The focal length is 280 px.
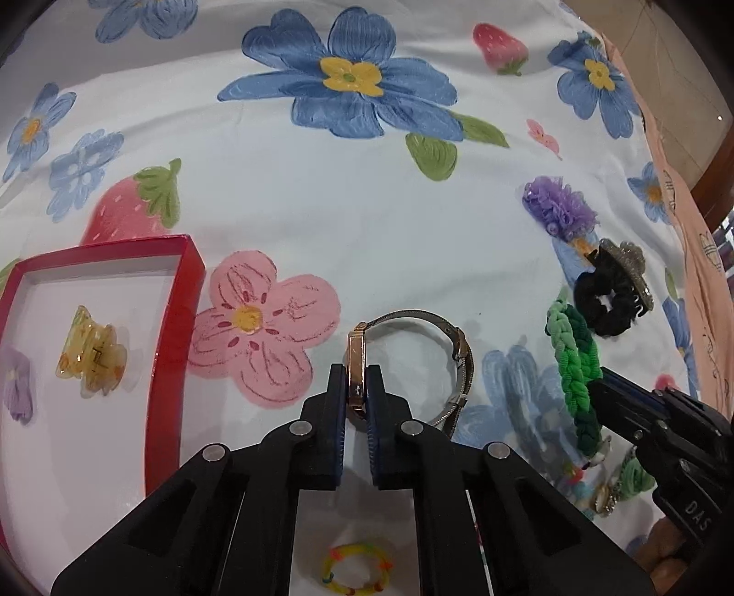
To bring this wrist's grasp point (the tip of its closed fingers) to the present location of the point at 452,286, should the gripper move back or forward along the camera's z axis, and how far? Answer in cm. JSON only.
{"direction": "forward", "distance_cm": 2.5}

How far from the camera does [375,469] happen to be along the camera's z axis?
67 millimetres

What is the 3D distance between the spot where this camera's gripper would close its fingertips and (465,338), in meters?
0.059

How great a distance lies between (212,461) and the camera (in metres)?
0.061

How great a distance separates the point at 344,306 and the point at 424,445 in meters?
0.085

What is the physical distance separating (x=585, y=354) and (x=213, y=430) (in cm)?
17.7

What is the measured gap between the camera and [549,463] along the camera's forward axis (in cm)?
11.5

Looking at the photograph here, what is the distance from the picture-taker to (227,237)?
0.150m

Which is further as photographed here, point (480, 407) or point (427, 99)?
point (427, 99)

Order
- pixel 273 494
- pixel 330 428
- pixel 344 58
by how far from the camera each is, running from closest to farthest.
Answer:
pixel 273 494 → pixel 330 428 → pixel 344 58

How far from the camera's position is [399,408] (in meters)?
0.092

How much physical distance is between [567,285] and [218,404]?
0.789 feet

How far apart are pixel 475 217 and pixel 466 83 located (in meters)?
0.288

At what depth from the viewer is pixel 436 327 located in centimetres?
14.3

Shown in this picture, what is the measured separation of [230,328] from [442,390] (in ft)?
0.354

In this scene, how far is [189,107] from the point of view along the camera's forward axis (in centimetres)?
18.8

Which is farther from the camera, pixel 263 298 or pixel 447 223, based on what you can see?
pixel 447 223

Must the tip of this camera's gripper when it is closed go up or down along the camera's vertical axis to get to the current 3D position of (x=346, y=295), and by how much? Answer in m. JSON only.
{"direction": "up", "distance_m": 0.038}

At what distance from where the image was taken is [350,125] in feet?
0.686

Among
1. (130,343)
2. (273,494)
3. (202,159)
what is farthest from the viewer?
(202,159)

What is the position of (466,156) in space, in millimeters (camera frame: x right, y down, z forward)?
(104, -135, 223)

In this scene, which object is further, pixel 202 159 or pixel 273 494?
pixel 202 159

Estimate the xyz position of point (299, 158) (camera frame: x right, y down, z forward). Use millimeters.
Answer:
(-39, -102, 181)

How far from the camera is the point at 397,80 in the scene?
0.266 metres

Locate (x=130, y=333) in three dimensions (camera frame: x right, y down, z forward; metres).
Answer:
(-0.124, 0.017, 0.120)

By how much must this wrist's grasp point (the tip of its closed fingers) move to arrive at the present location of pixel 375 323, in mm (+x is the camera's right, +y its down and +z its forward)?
(11, -24, 6)

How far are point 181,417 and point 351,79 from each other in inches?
13.79
